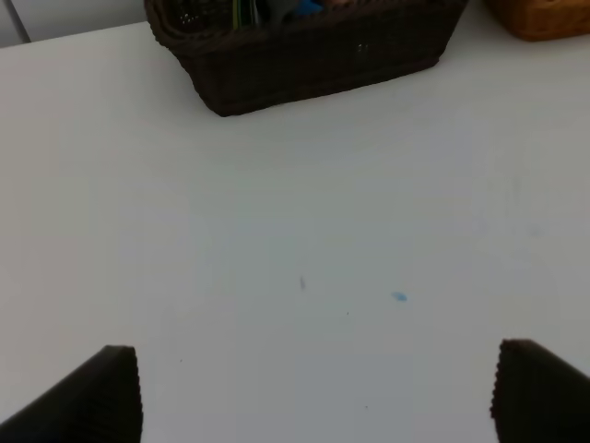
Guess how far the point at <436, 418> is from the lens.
about 0.368m

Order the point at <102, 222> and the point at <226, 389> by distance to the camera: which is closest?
the point at <226, 389>

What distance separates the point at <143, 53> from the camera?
about 0.622m

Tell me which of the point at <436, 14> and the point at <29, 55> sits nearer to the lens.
the point at <436, 14>

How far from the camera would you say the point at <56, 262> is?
about 0.471m

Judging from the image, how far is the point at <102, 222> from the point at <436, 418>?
about 0.313m

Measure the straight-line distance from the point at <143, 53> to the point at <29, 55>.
about 0.132m

